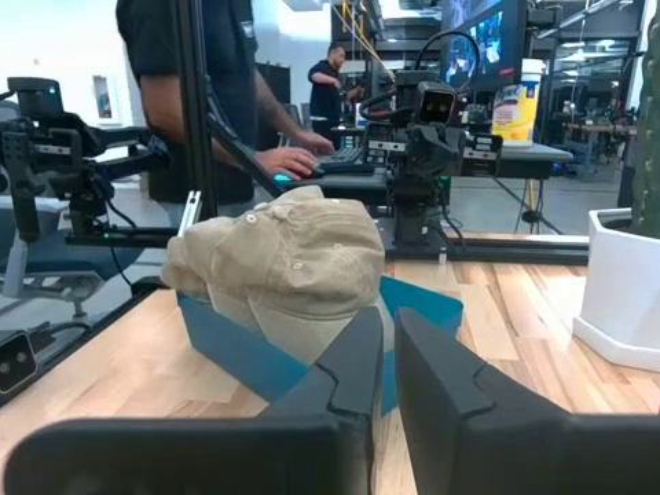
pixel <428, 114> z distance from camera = 59.4 cm.
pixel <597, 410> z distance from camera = 37.7 cm.
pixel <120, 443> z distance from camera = 3.5 cm.
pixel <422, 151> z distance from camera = 56.7 cm.
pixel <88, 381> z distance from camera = 43.1 cm.
